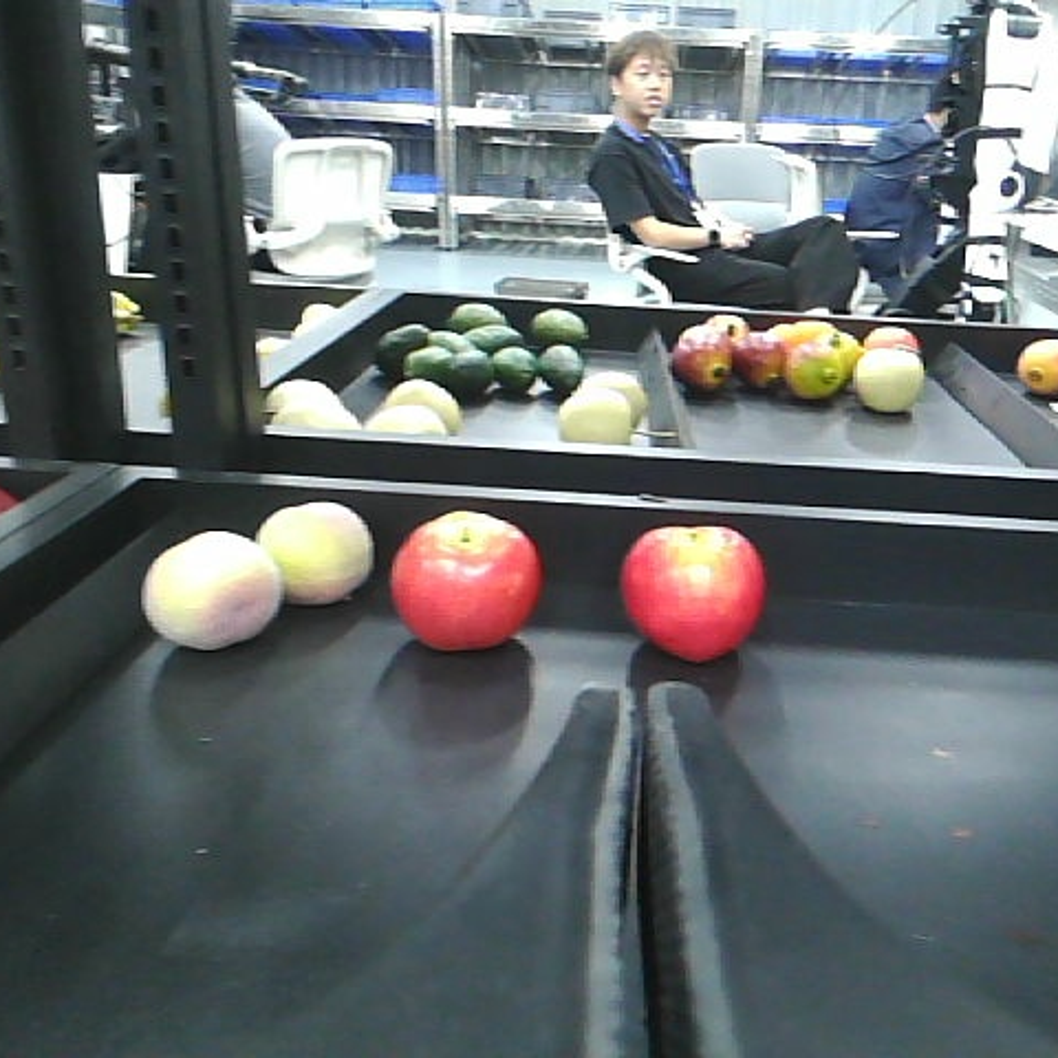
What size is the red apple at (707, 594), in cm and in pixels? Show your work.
Real span ≈ 9.6 cm
Opposite edges: (622, 594), (763, 594)
Apparent span = 763 - 622 = 141 px
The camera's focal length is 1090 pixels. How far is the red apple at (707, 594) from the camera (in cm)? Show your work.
Distance = focal length * real span / apparent span = 1090 * 9.6 / 141 = 74.2 cm
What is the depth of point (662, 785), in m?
0.095
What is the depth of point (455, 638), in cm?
71.9
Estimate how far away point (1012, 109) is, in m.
2.173
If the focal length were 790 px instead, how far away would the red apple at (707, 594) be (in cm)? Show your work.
Distance = focal length * real span / apparent span = 790 * 9.6 / 141 = 53.8 cm
